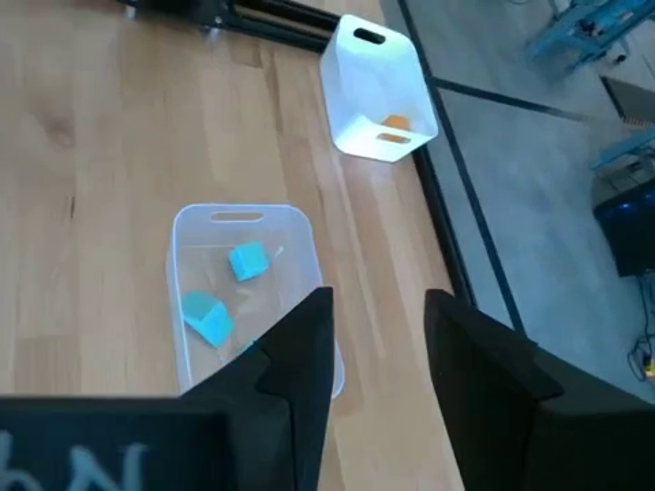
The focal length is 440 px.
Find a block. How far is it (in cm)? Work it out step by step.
Pixel: (205, 315)
Edge pixels: (185, 293), (227, 336)
Apparent size = √((227 - 185)² + (336 - 293)²) = 60 px
Physical size ≈ 6.1 cm
Distance = focal length × physical size / apparent size = 440 × 6.1 / 60 = 44.7 cm
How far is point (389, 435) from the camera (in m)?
0.507
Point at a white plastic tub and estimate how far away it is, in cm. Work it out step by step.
Pixel: (375, 89)
Edge pixels: (324, 100), (422, 74)
Apparent size = √((422 - 324)² + (100 - 74)²) = 101 px
Physical size ≈ 15.9 cm
Distance = focal length × physical size / apparent size = 440 × 15.9 / 101 = 69.3 cm
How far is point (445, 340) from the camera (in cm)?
9.0
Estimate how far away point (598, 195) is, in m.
2.920
